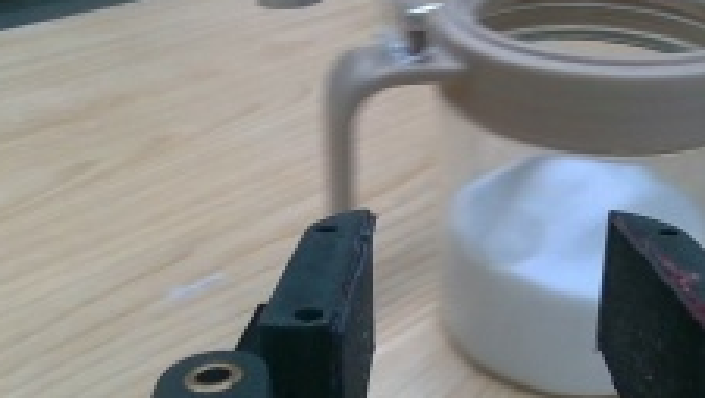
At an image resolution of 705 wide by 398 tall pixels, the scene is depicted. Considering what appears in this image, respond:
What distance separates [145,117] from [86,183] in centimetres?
6.5

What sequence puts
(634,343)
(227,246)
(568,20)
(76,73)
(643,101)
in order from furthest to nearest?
1. (76,73)
2. (227,246)
3. (568,20)
4. (643,101)
5. (634,343)

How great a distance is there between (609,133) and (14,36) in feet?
1.479

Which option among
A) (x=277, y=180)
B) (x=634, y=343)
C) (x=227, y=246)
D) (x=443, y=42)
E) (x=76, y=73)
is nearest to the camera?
(x=634, y=343)

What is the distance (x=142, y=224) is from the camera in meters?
0.269

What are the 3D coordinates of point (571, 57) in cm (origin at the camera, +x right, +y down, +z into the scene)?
(4.3, -2.8, 13.2)

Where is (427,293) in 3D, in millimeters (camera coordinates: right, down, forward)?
(25, 31, 220)

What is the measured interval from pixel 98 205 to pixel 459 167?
17.4 centimetres

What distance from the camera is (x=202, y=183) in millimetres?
292

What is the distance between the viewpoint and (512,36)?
0.178m

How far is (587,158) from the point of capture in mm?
136

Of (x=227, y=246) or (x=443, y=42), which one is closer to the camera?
(x=443, y=42)

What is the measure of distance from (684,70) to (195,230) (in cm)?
18.6

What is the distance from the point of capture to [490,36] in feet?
0.466

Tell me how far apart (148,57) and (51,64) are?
5.6cm

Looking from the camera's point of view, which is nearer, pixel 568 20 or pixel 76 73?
pixel 568 20

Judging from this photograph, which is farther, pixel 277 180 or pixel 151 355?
pixel 277 180

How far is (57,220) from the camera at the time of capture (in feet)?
0.902

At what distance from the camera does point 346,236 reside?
9.5 cm

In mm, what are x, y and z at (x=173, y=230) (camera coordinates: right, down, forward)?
(-66, 12, 263)

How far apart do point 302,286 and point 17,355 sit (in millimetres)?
163

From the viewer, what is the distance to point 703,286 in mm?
76

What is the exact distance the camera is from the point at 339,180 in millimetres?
165
